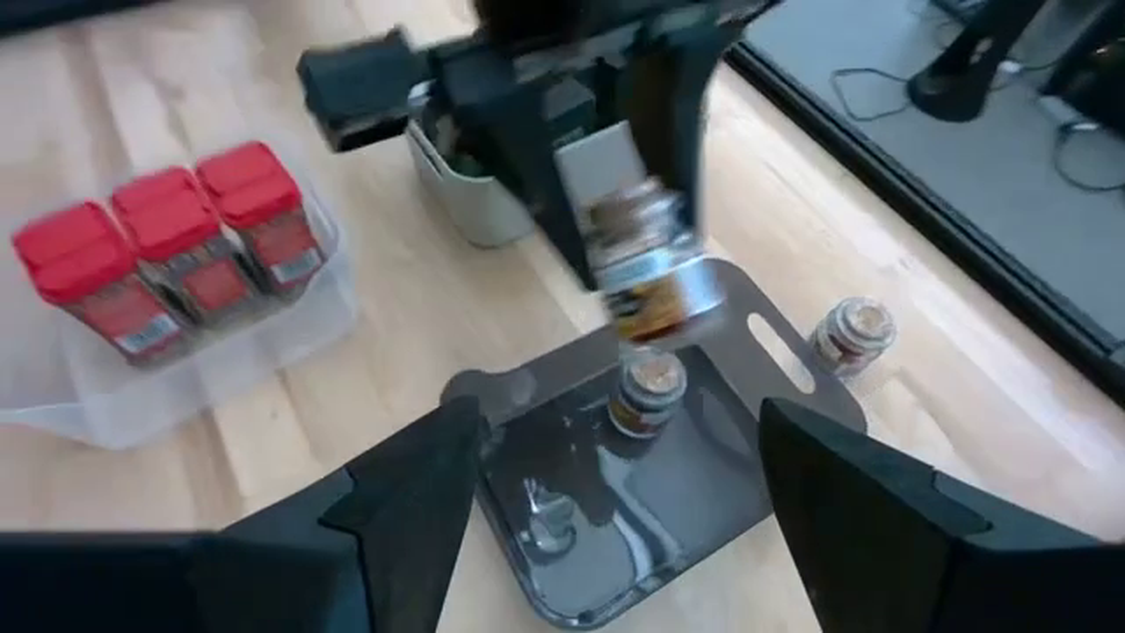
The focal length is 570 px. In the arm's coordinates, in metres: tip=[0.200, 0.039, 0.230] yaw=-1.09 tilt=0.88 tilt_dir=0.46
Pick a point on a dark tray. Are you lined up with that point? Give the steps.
Dark tray: pixel (642, 503)
Where the gripper would land if lowered vertically: (574, 568)
Error right in the picture ≈ 0.042 m
Error up in the picture ≈ 0.037 m
Picture right, in the arm's axes = (cos(yaw), sin(yaw)) = (cos(-1.09), sin(-1.09)) = (0.462, -0.887)
Picture up, in the arm's axes = (-sin(yaw), cos(yaw)) = (0.887, 0.462)
Move = error right × picture right + error up × picture up = 0.042 × (0.462, -0.887) + 0.037 × (0.887, 0.462) = (0.052, -0.020) m
Goal = tip + move = (0.200, 0.039) + (0.052, -0.020) = (0.252, 0.019) m
Distance to move = √(0.052² + (-0.020)²) = 0.056 m
Lined up (within 0.02 m)? 0.056 ≥ 0.02, so no
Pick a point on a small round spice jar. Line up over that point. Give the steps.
Small round spice jar: pixel (853, 334)
Where the gripper would land if lowered vertically: (574, 568)
Error right in the picture ≈ 0.175 m
Error up in the picture ≈ 0.132 m
Picture right, in the arm's axes = (cos(yaw), sin(yaw)) = (cos(-1.09), sin(-1.09)) = (0.462, -0.887)
Picture up, in the arm's axes = (-sin(yaw), cos(yaw)) = (0.887, 0.462)
Move = error right × picture right + error up × picture up = 0.175 × (0.462, -0.887) + 0.132 × (0.887, 0.462) = (0.198, -0.094) m
Goal = tip + move = (0.200, 0.039) + (0.198, -0.094) = (0.398, -0.055) m
Distance to move = √(0.198² + (-0.094)²) = 0.219 m
Lined up already (within 0.02 m)? 0.219 ≥ 0.02, so no
